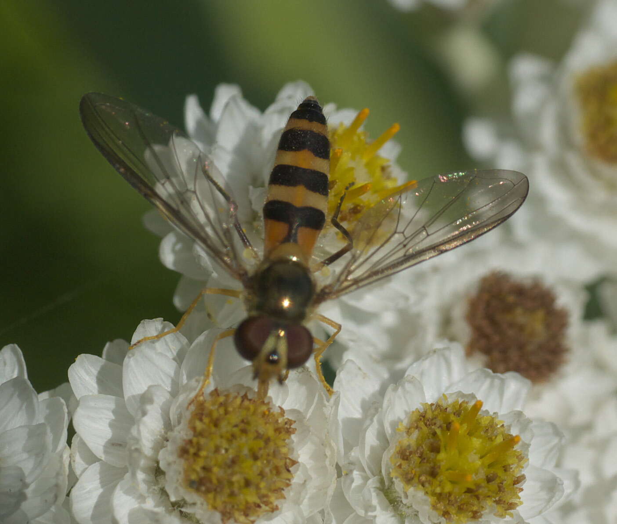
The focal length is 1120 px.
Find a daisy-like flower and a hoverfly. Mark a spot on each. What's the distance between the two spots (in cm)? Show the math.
Daisy-like flower: at (248, 185), depth ≈ 3.8 cm
Hoverfly: at (292, 222), depth ≈ 3.6 cm
Offset across the image ≈ 0.2 cm
Depth offset = 3.8 - 3.6 = 0.2 cm
Total distance = √(offset across the image² + depth offset²) = √(0.2² + 0.2²) = 0.3 cm
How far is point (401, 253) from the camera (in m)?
0.037
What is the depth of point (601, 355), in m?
0.047
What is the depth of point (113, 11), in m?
0.046
